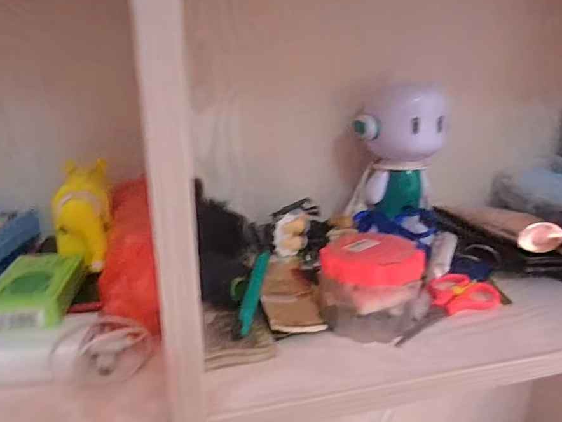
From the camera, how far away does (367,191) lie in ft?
1.504

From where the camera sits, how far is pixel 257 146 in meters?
0.588

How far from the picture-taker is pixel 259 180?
1.913ft

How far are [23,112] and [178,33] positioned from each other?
0.308 meters

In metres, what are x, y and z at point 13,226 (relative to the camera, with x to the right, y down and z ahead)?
(-0.232, 0.013, 0.367)

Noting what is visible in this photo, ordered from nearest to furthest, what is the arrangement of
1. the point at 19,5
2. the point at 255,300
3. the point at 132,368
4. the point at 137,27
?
the point at 137,27
the point at 132,368
the point at 255,300
the point at 19,5

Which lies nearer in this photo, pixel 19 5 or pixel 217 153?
pixel 19 5

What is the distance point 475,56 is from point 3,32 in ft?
1.716

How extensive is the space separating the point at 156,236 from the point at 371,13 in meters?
0.474

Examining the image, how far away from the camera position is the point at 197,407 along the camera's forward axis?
0.232 m

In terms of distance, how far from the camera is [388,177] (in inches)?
17.77

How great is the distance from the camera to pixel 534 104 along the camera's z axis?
0.545m

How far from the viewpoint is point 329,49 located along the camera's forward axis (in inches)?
22.51

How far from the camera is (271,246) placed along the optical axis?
1.290ft

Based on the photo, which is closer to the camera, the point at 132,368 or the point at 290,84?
the point at 132,368

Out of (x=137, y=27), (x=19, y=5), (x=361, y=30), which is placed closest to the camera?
(x=137, y=27)

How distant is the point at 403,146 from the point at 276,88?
22.2 cm

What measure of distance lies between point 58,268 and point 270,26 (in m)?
0.426

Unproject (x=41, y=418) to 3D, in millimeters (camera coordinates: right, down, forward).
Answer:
(-135, 117, 239)

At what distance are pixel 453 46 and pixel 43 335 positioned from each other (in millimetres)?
555

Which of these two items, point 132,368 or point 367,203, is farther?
point 367,203

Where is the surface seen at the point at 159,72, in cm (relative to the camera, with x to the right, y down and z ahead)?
(-5.1, -5.8, 18.0)

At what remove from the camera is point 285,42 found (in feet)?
1.905
